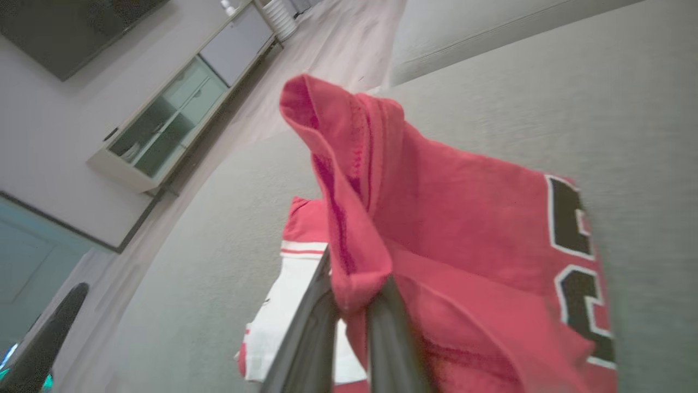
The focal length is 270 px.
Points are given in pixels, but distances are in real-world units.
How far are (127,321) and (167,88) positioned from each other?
77.60 inches

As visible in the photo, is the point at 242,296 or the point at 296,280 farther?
the point at 242,296

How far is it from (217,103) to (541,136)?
2.421 meters

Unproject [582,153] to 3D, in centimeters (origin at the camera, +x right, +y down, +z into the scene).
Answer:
(16.3, -4.5, 18.2)

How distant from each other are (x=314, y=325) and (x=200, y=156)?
2391 millimetres

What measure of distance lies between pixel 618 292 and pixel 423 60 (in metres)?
0.478

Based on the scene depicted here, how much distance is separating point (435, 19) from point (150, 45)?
2.498m

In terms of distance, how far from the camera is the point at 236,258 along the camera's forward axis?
345 mm

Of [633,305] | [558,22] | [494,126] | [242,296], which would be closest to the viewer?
[633,305]

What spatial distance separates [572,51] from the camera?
0.246 meters

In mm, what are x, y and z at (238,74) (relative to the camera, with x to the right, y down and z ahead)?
(-952, -1234, 2281)

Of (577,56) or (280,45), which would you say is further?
(280,45)

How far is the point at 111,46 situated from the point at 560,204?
9.017 ft

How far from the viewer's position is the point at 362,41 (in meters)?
1.651

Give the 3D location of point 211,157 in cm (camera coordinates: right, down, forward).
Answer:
(-101.0, -44.5, 196.0)

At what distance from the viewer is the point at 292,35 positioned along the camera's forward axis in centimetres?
291.7

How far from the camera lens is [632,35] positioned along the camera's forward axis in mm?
220

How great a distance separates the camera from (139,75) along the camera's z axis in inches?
77.30

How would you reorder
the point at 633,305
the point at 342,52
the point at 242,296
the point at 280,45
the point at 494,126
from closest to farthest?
the point at 633,305, the point at 494,126, the point at 242,296, the point at 342,52, the point at 280,45

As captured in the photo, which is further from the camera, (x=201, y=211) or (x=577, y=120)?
(x=201, y=211)

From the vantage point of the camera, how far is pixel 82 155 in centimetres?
171.0

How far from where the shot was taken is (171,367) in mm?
323

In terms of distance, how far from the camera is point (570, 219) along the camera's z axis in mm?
151
